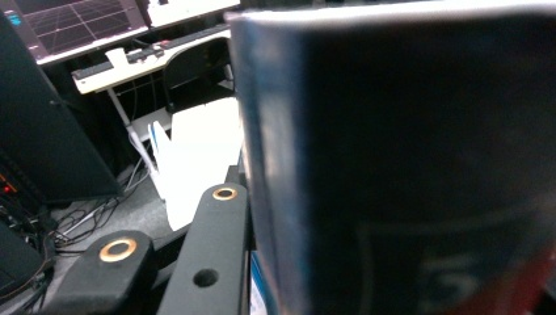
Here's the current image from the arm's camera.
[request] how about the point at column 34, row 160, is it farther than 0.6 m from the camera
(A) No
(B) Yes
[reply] B
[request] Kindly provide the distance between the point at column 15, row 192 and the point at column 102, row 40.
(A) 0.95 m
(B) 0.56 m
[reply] A
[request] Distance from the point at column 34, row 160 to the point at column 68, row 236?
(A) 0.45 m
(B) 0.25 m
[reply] A
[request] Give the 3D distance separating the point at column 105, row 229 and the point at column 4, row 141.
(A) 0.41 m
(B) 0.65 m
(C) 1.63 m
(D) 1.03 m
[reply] B
